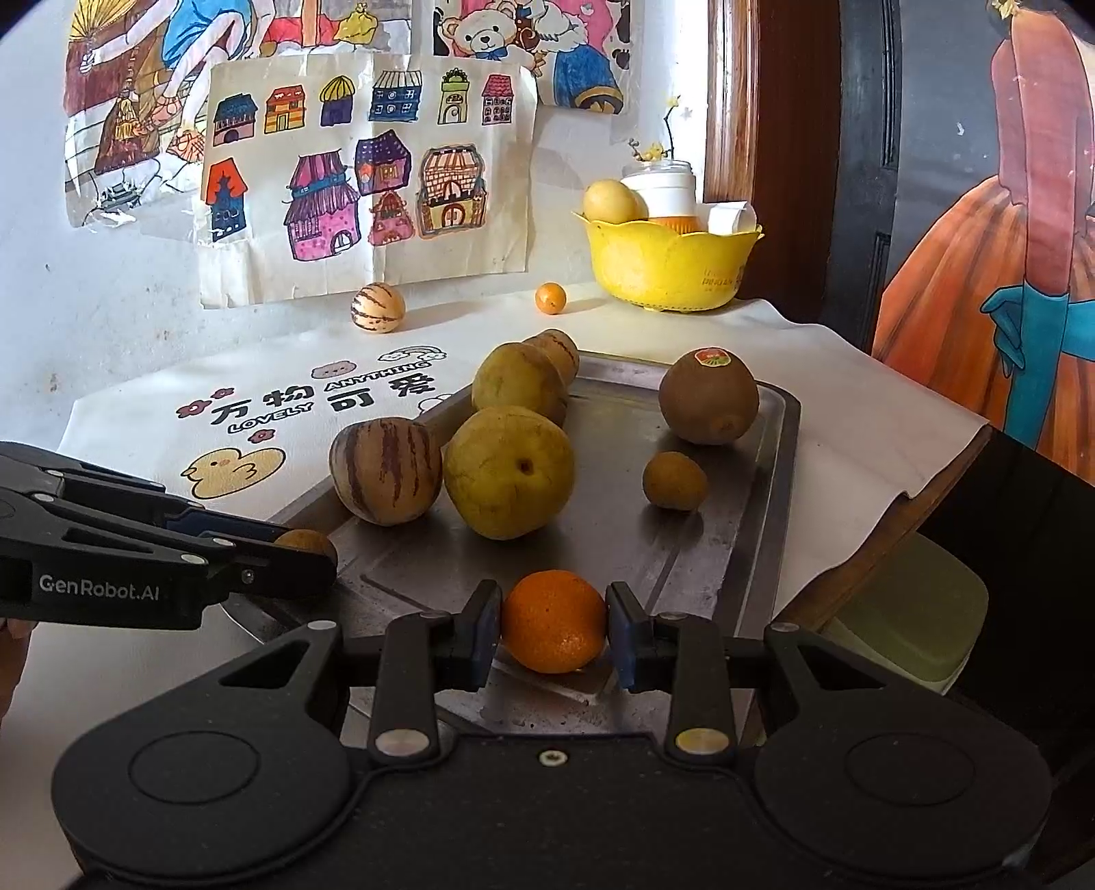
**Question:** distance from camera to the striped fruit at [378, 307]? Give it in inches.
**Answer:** Maybe 17.4 inches.

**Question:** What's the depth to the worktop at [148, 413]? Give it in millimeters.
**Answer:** Its depth is about 328 millimeters.

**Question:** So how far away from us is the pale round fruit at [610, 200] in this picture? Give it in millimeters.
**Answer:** The depth is 456 millimeters.

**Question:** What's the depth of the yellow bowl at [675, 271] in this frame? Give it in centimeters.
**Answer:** The yellow bowl at [675, 271] sits about 47.4 centimeters away.

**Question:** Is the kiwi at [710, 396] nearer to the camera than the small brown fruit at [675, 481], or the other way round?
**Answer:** The small brown fruit, it seems.

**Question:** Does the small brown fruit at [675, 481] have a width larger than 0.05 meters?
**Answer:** no

